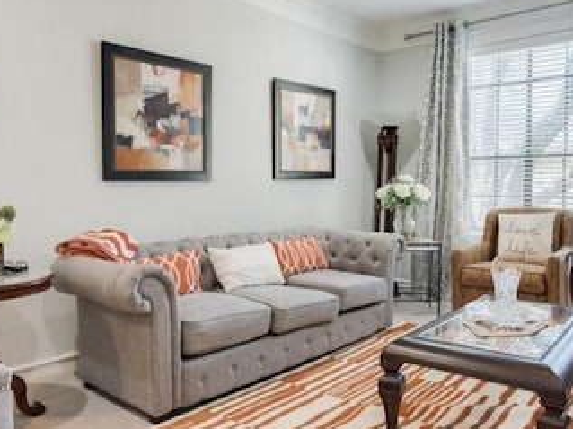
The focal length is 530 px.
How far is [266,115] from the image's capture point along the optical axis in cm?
402

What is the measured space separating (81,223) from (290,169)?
5.67 ft

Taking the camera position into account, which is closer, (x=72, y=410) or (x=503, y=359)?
(x=503, y=359)

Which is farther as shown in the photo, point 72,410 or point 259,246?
point 259,246

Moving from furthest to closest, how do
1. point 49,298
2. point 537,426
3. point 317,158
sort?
point 317,158 → point 49,298 → point 537,426

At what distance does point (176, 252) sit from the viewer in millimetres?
3087

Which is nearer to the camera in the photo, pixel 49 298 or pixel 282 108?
pixel 49 298

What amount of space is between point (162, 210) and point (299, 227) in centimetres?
124

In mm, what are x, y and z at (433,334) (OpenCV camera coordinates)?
(623, 504, 2180)

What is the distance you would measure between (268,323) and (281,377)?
32 cm

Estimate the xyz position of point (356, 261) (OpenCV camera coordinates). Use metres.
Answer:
(0.50, 0.33, 3.69)

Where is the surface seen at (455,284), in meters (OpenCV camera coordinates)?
(1.21, 0.50, 3.69)

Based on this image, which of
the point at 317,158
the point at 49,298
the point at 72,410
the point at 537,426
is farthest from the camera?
the point at 317,158

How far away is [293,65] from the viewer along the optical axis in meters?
4.21

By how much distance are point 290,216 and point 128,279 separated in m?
2.17

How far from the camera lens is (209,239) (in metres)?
3.37

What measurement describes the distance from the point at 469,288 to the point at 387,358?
178 centimetres

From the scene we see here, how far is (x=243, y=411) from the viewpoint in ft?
7.94

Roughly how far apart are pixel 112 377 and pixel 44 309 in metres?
0.68

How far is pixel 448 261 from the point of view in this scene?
15.0ft

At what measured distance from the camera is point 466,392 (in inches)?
101

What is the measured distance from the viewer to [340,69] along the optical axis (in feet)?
15.3

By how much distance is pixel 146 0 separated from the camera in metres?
3.21
